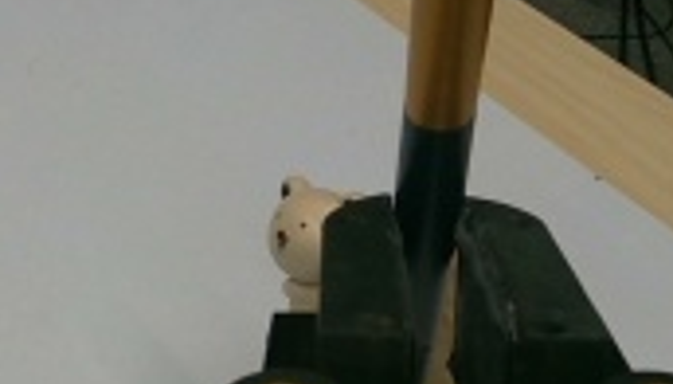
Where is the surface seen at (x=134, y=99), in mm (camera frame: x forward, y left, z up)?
(404, 95, 43)

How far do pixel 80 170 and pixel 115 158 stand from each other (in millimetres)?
16

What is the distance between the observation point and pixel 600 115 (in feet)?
1.449

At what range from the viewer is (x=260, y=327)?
0.315m

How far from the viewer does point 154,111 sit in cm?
39.9

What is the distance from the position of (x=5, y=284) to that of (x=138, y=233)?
5.4cm

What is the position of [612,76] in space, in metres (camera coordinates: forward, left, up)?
(0.466, -0.152, 0.063)

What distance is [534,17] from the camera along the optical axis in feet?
1.652

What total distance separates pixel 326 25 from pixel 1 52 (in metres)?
0.164

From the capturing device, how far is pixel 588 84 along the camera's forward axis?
45.9cm

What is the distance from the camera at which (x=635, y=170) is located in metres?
0.413

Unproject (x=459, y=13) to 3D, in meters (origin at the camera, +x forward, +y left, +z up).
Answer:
(0.077, -0.011, 0.016)

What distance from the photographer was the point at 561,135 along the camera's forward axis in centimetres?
42.9

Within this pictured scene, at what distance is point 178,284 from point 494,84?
0.701 feet

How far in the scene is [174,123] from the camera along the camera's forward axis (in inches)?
15.50

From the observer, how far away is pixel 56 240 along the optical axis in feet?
1.120

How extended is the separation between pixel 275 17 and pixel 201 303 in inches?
7.56
